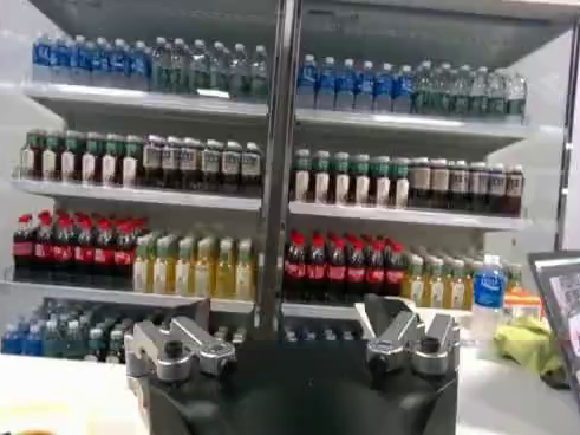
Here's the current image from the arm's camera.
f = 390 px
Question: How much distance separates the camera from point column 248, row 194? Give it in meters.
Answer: 1.459

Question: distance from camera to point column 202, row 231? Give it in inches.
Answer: 65.1

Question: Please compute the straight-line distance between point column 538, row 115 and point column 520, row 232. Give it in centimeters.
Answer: 46.7

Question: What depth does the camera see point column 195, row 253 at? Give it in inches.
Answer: 55.7

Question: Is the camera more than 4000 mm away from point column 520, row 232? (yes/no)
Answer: No

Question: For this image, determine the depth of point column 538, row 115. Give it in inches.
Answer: 61.5

